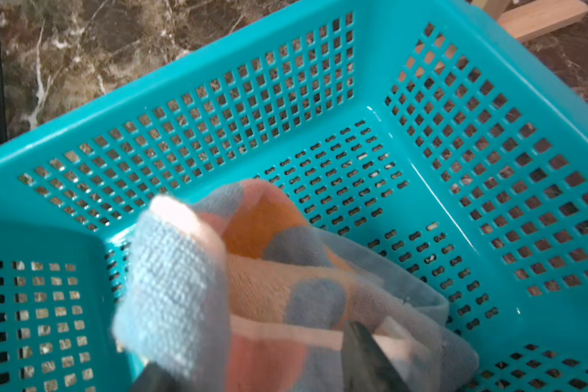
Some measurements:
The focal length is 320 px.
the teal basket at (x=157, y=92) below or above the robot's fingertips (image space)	above
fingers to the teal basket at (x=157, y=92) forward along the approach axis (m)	0.137
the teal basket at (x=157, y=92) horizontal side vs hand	left
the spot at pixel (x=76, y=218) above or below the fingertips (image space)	above
